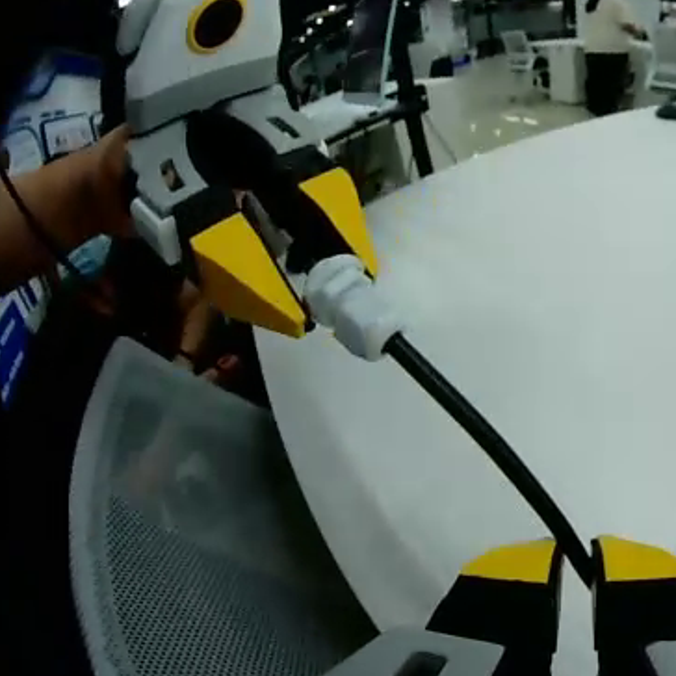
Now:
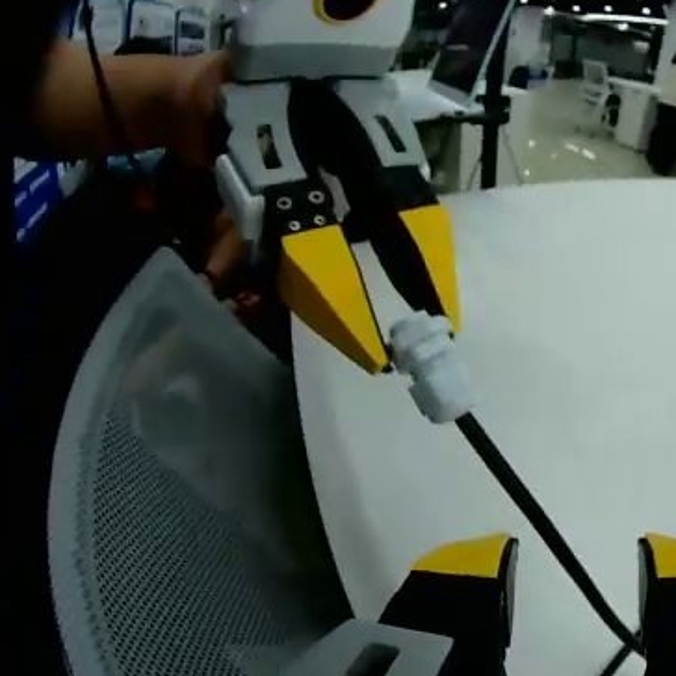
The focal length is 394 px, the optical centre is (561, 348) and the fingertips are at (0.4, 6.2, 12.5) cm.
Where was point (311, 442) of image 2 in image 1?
[299, 466]
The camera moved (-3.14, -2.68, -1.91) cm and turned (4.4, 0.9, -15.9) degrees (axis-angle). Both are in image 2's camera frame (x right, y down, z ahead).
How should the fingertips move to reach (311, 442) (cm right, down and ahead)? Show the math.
Match in image 1: (299, 466)
Lens distortion: too large to triangulate
Depth by eye ≈ 26.2 cm
Right of the camera ≈ -20.0 cm
Down from the camera ≈ 7.5 cm
Offset = (right, down, depth) − fingertips = (-20.0, 7.5, 26.2) − (0.4, 6.2, 12.5) = (-20.4, 1.3, 13.7) cm
Would the fingertips close on that exact spot? no
